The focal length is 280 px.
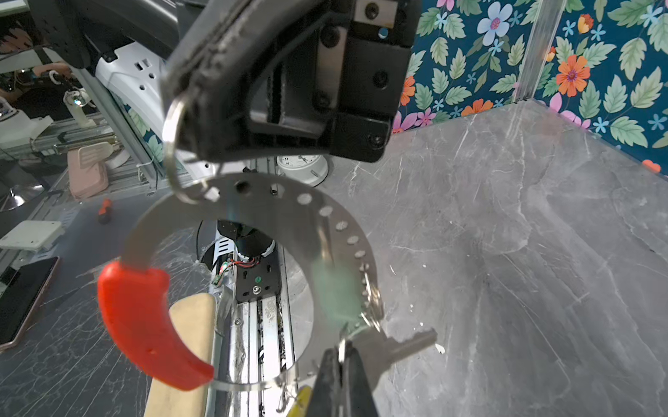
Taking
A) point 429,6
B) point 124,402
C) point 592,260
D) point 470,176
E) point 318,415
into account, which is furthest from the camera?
point 429,6

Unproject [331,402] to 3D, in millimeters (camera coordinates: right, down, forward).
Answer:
(0, 44, 69)

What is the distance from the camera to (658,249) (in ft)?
1.36

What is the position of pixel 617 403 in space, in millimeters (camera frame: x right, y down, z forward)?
(308, 200, 305)

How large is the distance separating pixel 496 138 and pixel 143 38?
68.2cm

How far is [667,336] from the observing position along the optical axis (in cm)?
33.9

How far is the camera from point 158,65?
0.35 m

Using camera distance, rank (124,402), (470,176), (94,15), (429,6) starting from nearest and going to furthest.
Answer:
(94,15)
(124,402)
(470,176)
(429,6)

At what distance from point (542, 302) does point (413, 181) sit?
295 mm

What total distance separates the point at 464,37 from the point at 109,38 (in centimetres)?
71.6

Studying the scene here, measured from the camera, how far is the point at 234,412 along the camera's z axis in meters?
0.35

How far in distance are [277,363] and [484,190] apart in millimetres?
463

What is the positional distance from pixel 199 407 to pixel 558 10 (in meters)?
1.00

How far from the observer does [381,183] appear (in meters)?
0.60

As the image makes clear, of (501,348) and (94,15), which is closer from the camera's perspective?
(94,15)

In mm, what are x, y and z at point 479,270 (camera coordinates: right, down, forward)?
(225, 90, 434)

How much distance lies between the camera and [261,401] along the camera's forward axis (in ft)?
1.18

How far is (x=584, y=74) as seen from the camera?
634 mm

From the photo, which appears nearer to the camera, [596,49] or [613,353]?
[613,353]

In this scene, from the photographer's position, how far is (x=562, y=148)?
598 millimetres

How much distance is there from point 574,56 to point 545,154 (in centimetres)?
26.0

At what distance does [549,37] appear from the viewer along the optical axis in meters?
0.69

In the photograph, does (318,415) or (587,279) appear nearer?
(318,415)
